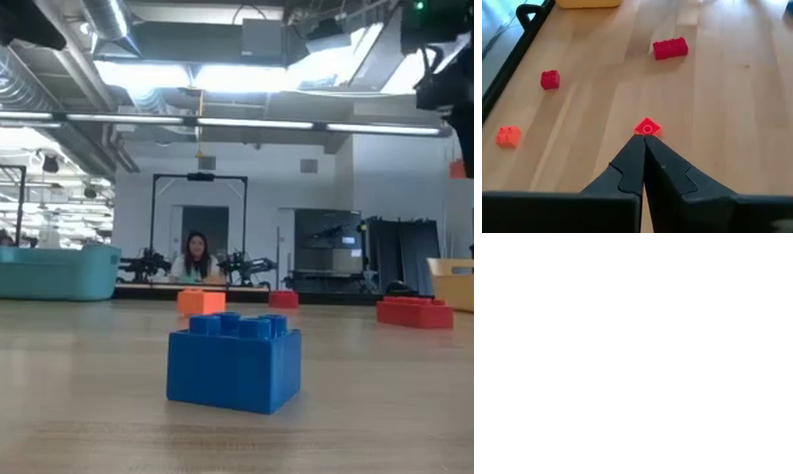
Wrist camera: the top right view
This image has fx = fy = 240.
- What side-to-side motion aligns the claw with the small red block @ [647, 126]?
- 3.2cm right.
- Along the gripper's pointing direction, how far is the fingertip plane from the small red block @ [647, 126]?
- 25.1cm.
